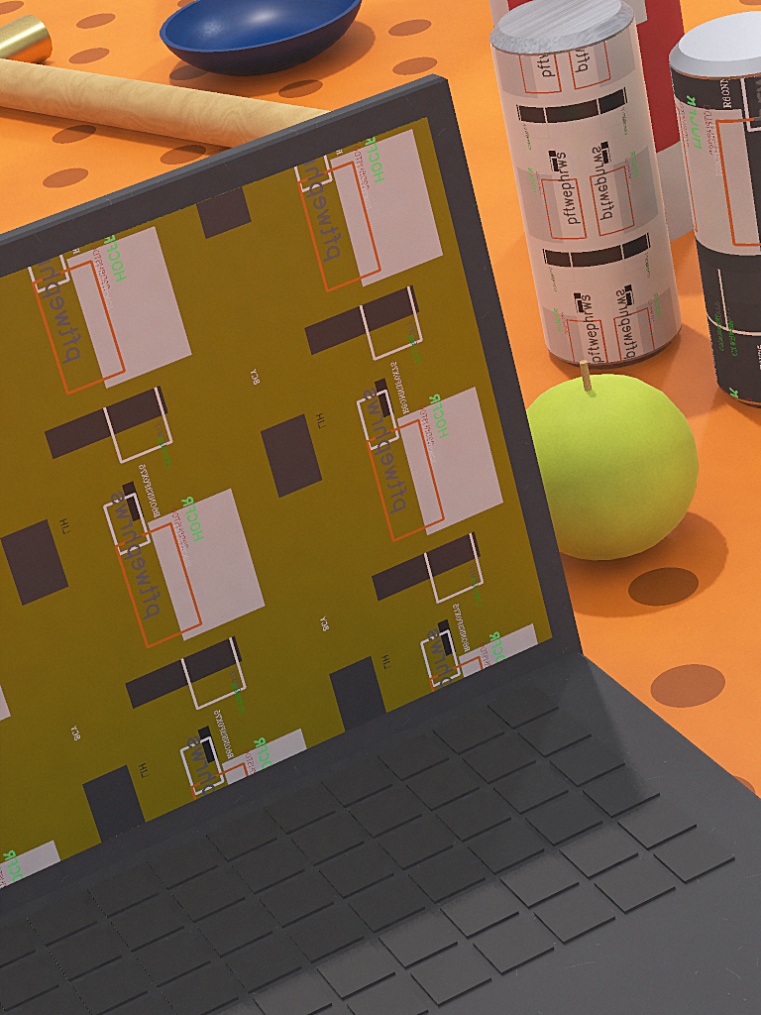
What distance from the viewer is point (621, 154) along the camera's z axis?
0.947 meters

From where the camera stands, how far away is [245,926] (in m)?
0.719

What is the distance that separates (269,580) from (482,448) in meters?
0.075

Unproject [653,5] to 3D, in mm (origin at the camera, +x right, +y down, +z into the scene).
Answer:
(108, -199, 1034)

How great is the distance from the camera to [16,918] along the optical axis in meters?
0.744

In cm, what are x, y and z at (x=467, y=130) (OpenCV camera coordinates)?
(4.1, -17.8, 122.9)

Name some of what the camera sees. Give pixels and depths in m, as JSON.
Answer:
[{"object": "can", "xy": [588, 179], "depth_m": 0.948}]

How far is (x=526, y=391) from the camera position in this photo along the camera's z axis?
0.989 m

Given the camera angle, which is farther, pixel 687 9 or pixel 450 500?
pixel 687 9

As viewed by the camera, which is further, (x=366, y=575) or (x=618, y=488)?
(x=618, y=488)

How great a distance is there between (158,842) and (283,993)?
0.286 ft

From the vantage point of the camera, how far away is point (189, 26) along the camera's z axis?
1387mm

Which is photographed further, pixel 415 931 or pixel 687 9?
pixel 687 9

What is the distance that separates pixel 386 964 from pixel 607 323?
352 millimetres

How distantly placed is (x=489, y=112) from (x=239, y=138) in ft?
0.394

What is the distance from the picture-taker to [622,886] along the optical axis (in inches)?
27.61

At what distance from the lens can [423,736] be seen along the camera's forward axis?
78.1 centimetres

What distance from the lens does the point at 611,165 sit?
3.107 ft
